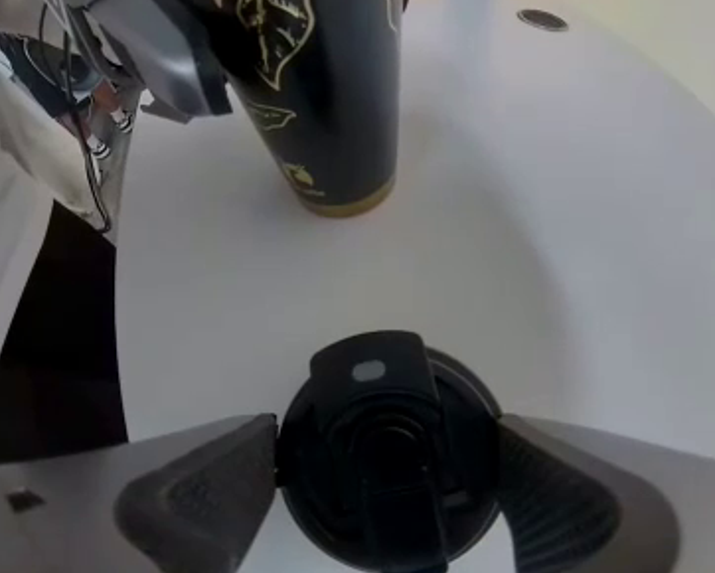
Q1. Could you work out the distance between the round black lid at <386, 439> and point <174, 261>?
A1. 7.3 inches.

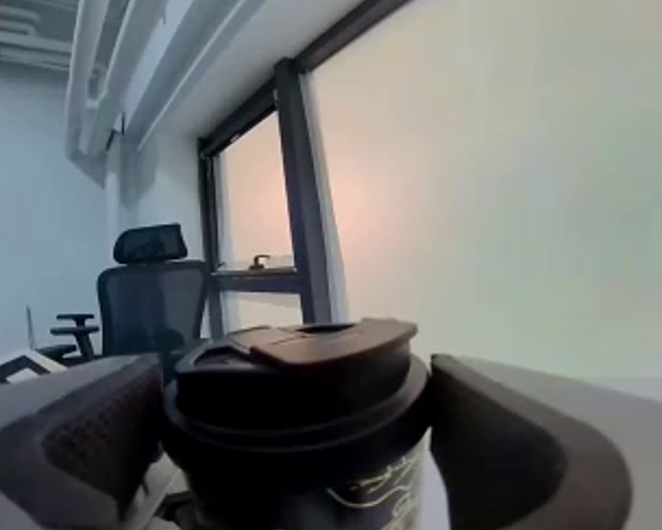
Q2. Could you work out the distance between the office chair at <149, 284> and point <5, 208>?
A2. 63.3 inches.

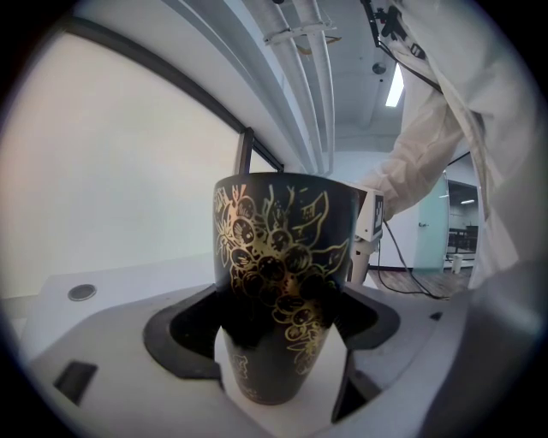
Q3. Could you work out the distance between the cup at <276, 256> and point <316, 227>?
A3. 1.1 inches.

